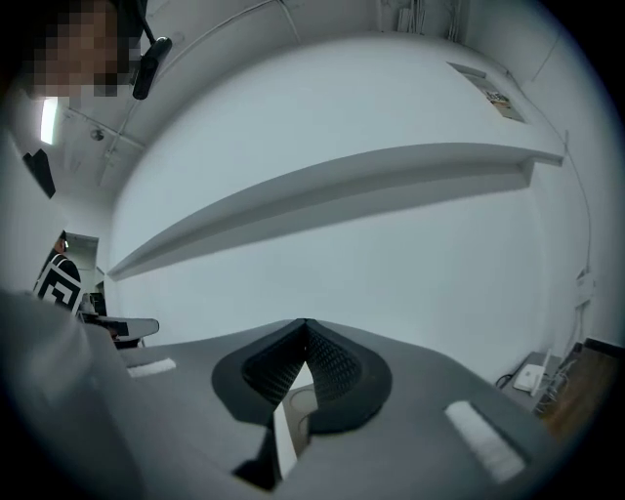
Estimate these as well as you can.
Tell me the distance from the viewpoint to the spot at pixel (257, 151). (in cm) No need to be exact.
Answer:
44 cm
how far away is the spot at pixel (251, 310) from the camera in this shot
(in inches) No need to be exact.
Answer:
22 in
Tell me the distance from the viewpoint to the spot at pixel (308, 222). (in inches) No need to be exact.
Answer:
21 in
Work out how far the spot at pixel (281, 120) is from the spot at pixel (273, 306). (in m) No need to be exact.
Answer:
0.70 m
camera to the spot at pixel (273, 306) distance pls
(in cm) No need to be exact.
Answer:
54 cm
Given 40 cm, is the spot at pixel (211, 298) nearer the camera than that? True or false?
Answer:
False
